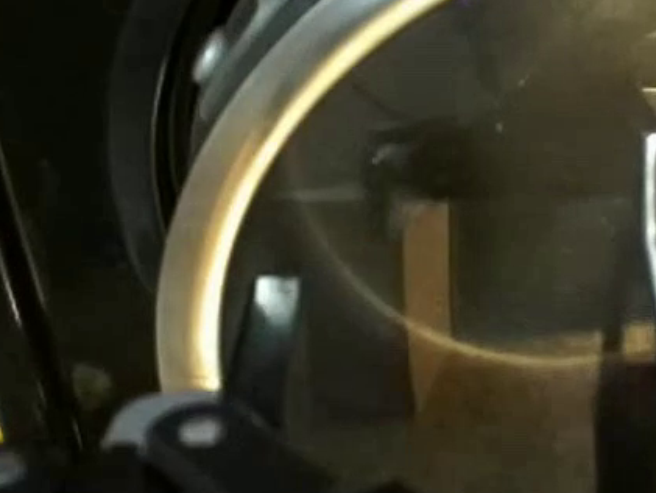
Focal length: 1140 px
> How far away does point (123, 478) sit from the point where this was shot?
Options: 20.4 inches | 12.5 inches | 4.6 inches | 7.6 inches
4.6 inches
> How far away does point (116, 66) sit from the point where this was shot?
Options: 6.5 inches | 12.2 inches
12.2 inches
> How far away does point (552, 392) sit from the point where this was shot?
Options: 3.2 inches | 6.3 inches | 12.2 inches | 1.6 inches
12.2 inches
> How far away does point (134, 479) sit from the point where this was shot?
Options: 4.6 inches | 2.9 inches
4.6 inches
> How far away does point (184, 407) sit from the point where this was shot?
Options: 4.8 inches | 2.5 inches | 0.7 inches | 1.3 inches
4.8 inches
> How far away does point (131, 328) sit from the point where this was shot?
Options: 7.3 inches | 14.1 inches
14.1 inches
